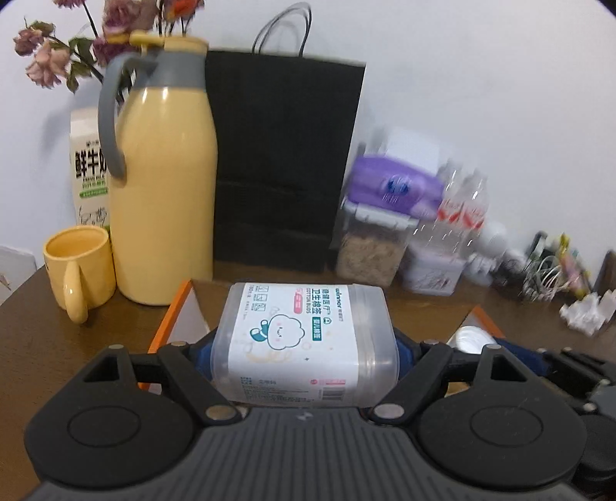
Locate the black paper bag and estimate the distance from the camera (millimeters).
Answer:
(285,162), 390 millimeters

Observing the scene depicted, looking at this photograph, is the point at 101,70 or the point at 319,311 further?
the point at 101,70

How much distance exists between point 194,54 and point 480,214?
544 millimetres

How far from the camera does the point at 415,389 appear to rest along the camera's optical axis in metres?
0.07

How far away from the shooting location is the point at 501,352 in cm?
8.2

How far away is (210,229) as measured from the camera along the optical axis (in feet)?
1.13

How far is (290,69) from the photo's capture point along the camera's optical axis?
332 mm

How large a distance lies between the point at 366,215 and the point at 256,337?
0.32 metres

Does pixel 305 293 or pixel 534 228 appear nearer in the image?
pixel 305 293

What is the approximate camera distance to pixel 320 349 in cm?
10.6

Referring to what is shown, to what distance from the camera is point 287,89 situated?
13.60 inches

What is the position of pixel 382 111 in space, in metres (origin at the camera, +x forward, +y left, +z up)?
(0.453, -0.136, 0.260)

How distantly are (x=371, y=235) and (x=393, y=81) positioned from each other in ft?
0.94

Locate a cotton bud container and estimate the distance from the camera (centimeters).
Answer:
[304,339], 10.8 centimeters

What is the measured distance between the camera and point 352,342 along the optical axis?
0.354ft

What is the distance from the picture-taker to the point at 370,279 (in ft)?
1.47

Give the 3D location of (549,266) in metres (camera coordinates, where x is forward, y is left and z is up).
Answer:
(0.517, -0.594, -0.022)

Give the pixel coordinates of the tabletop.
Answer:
(50, 339)

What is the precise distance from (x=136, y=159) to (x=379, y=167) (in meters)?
0.31

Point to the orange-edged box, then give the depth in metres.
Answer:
[175,316], 0.215 metres

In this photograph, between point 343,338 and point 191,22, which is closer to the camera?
point 343,338
